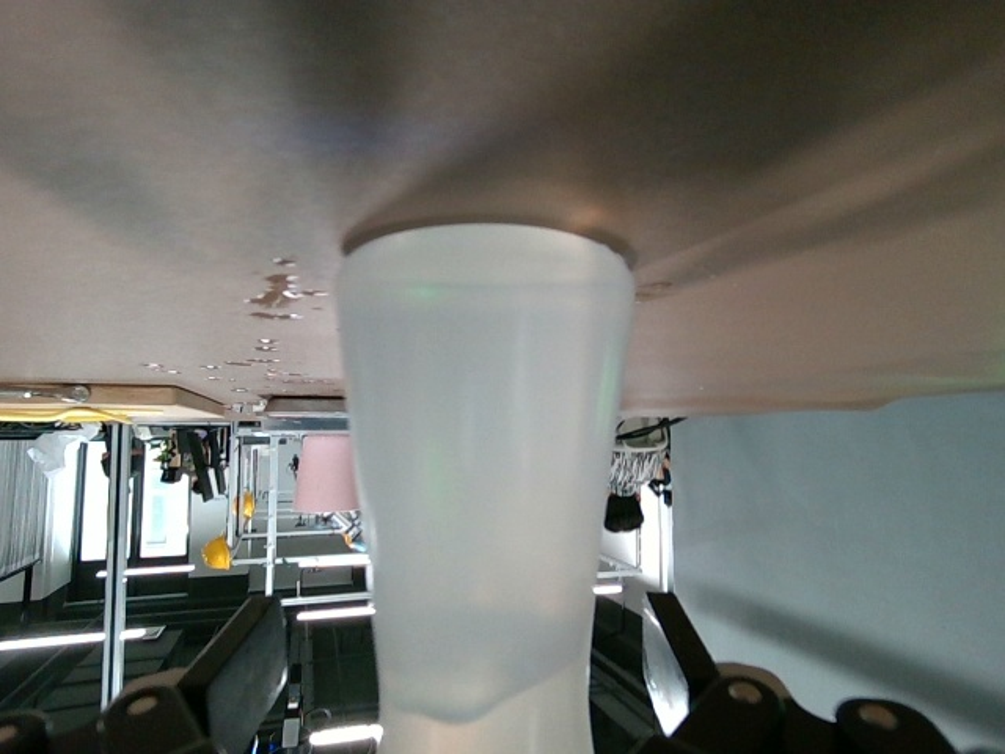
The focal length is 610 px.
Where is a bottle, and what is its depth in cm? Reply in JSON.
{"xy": [479, 473], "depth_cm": 12.4}
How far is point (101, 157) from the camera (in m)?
0.09
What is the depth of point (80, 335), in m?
0.25
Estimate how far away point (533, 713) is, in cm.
12.4
